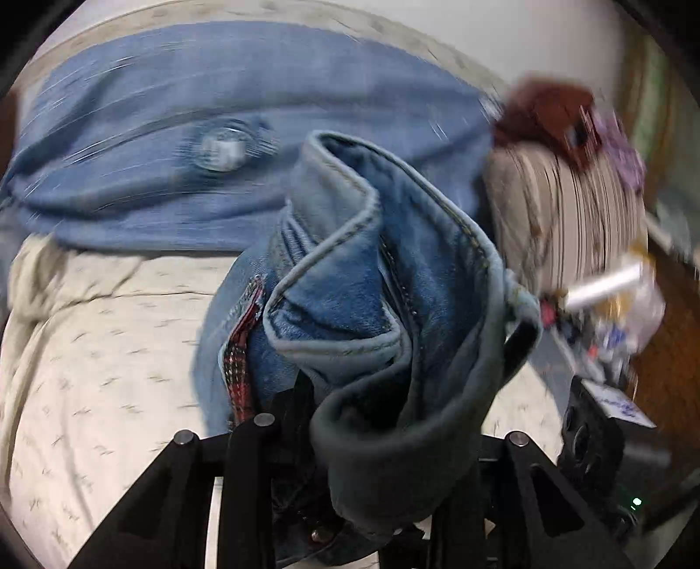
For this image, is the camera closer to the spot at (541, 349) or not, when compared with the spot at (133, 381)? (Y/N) N
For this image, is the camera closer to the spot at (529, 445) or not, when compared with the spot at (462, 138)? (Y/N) Y
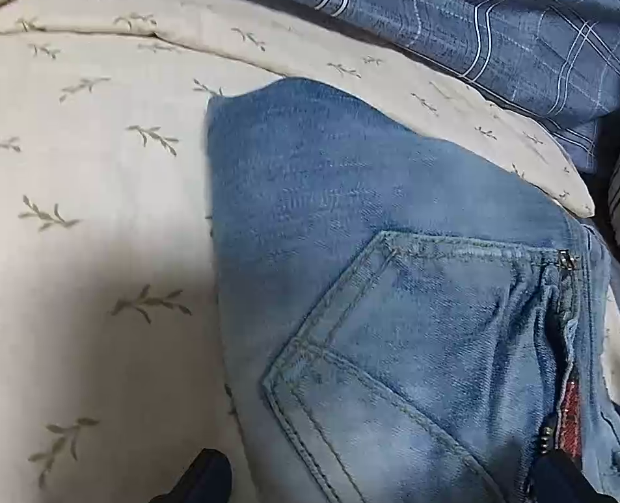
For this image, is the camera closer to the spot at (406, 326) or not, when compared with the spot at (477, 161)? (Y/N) Y
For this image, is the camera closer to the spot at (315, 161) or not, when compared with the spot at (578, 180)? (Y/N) Y
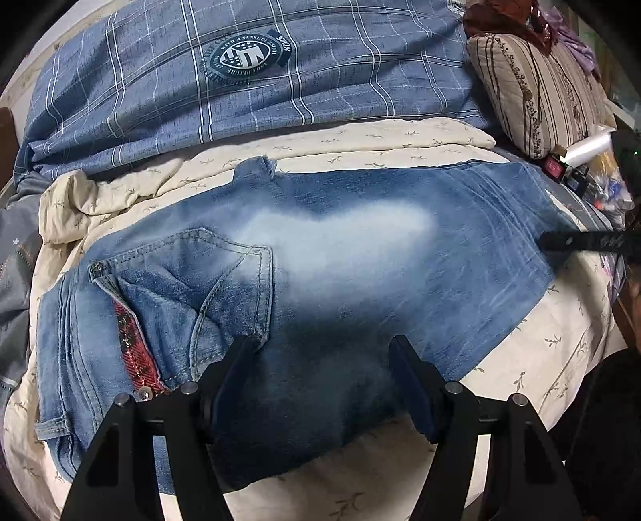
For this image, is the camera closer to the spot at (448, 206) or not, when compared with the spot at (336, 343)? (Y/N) N
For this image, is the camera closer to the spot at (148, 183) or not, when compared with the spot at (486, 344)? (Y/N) N
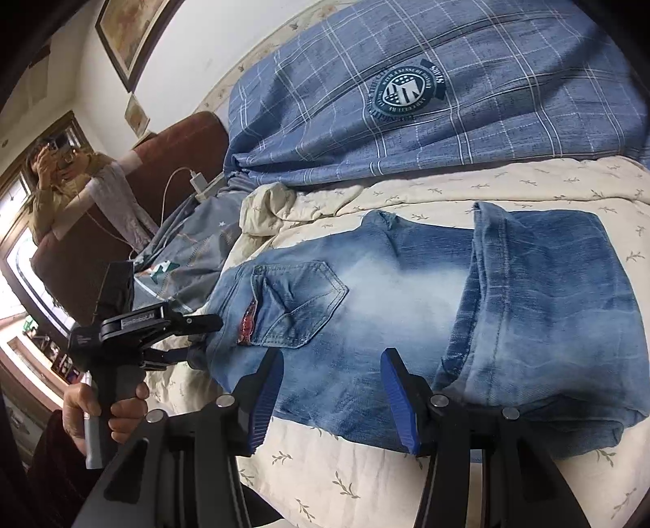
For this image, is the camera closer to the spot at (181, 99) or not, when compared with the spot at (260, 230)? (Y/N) N
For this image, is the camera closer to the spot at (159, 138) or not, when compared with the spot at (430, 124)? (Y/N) N
